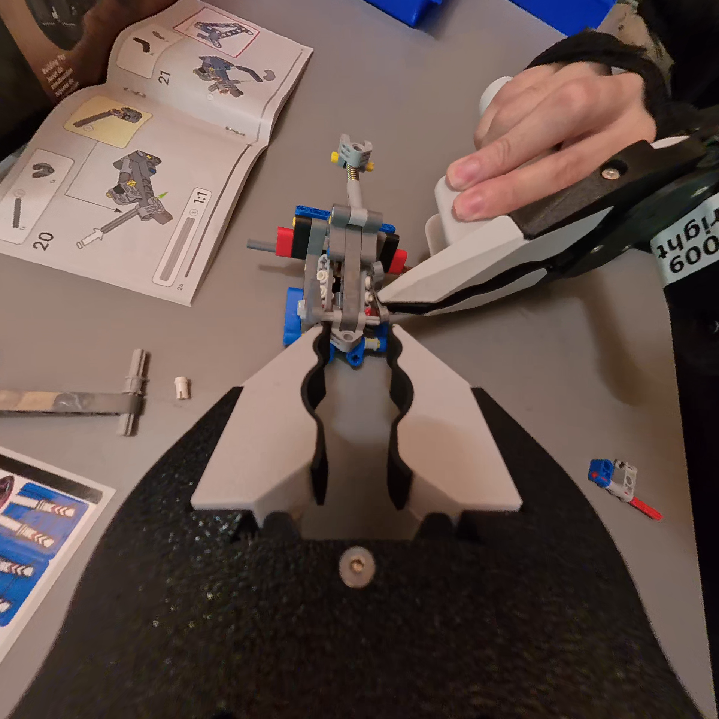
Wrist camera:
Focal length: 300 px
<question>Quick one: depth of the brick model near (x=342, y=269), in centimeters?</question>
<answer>14.4 cm.</answer>
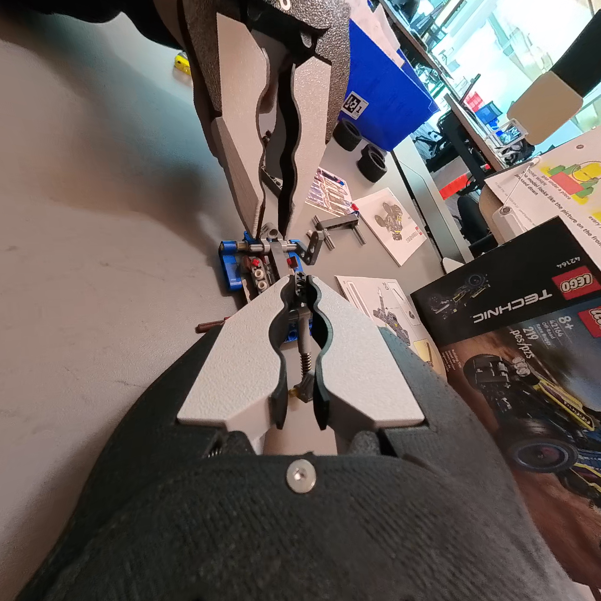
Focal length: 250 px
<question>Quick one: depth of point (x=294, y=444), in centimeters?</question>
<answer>14.9 cm.</answer>
